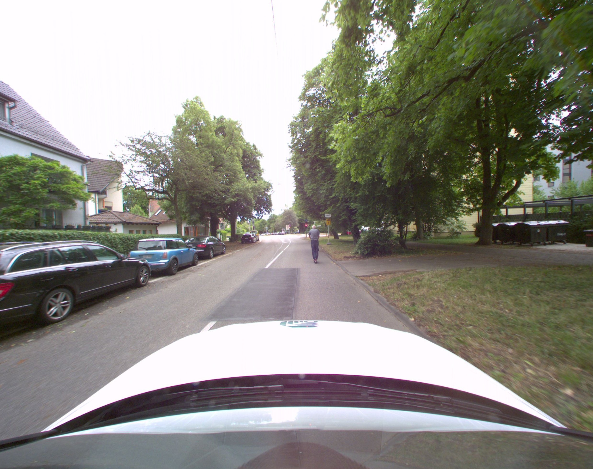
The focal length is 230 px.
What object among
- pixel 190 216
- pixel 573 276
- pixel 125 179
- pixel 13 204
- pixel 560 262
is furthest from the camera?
pixel 190 216

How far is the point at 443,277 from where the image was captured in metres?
6.51

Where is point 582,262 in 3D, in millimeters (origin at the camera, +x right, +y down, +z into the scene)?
(9557, 911, 7832)

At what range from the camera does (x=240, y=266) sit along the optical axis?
35.2 feet

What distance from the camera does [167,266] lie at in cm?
854

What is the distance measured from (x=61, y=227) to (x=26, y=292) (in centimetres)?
1279

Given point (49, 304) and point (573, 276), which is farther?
point (573, 276)

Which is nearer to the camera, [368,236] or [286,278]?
[286,278]

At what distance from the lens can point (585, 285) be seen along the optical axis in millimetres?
5021

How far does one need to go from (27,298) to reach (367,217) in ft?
41.7

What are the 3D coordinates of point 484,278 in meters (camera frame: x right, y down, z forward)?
(4.82, 1.12, 6.02)

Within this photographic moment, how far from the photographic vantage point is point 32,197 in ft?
38.5

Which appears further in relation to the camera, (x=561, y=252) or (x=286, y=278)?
(x=561, y=252)

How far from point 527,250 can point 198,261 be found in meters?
16.5

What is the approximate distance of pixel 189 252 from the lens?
415 inches

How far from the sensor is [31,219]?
1172cm

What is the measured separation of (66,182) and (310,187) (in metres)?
14.7

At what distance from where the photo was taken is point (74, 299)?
15.2ft

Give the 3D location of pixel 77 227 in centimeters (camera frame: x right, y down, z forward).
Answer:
(-1555, -53, 1646)

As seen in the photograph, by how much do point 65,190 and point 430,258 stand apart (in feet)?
62.4

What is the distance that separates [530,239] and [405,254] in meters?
8.81

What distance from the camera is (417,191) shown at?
1456 centimetres

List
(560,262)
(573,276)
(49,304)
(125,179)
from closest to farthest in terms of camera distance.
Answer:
(49,304), (573,276), (560,262), (125,179)
